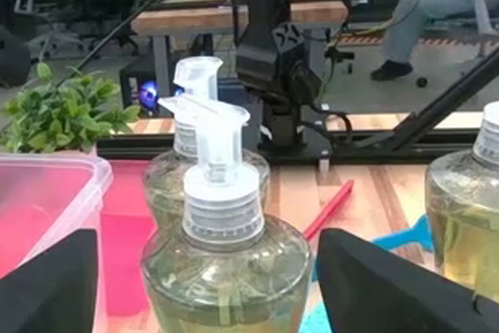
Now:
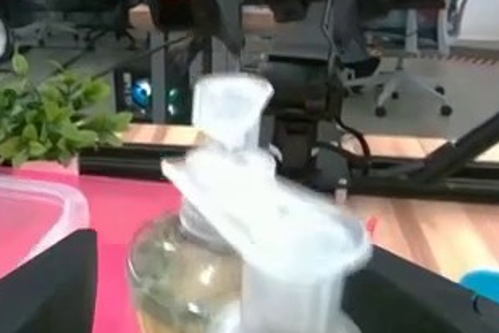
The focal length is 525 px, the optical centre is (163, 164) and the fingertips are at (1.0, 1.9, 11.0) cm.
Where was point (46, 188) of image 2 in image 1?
[78, 159]
